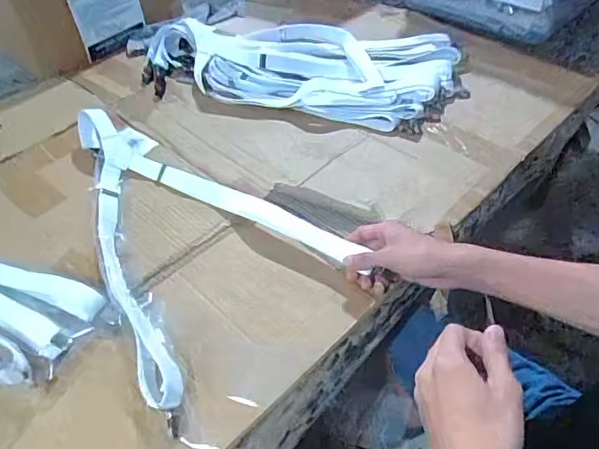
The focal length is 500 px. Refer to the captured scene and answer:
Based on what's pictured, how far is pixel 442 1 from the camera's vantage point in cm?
99.3

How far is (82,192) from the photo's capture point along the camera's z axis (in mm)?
698

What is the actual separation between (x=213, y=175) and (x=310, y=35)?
388 millimetres

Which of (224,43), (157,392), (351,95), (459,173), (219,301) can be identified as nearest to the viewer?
(157,392)

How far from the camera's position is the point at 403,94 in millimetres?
785

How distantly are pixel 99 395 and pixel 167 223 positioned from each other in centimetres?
24.0

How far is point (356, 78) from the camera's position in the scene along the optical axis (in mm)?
815

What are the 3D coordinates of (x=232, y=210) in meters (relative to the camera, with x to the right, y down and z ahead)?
(-0.087, -0.018, 0.650)

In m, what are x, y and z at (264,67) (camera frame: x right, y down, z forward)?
(-0.057, -0.258, 0.817)

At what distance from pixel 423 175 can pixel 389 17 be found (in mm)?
477

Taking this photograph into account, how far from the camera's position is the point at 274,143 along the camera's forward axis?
2.460 feet

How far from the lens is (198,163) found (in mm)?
737

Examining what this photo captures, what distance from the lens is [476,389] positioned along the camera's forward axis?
345 millimetres

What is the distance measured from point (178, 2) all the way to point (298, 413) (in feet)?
3.251

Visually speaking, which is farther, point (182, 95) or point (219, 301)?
point (182, 95)

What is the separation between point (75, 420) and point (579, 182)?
70.63 inches

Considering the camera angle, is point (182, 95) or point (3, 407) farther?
point (182, 95)

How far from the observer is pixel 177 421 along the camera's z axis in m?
0.460

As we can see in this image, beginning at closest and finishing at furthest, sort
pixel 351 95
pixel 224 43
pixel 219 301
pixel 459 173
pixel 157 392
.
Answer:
1. pixel 157 392
2. pixel 219 301
3. pixel 459 173
4. pixel 351 95
5. pixel 224 43

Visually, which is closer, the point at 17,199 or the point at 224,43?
the point at 17,199

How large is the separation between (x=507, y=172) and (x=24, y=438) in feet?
2.129

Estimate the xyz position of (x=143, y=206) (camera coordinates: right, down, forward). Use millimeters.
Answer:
(-216, -25, 683)

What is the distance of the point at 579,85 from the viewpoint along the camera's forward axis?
830 millimetres
